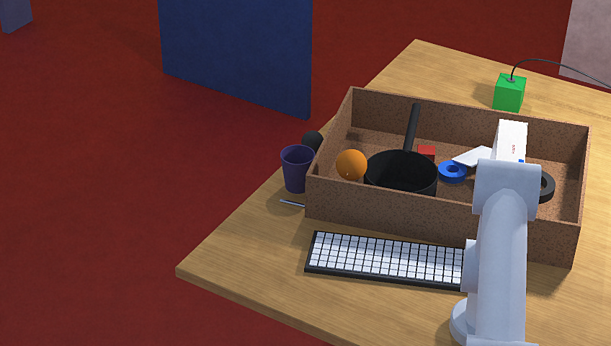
The distance between the lens and the tile at pixel (473, 156) is 2.40 meters.
The distance between the lens and the keyboard at pixel (385, 260) is 2.13 meters.
The distance between the lens and the ball at pixel (312, 140) is 2.44 meters.
The distance between the lens and the surface at (470, 199) is 2.33 meters.
The distance between the lens and the surface at (506, 194) is 1.71 meters.
The distance between the lens and the surface at (457, 127) is 2.48 meters.
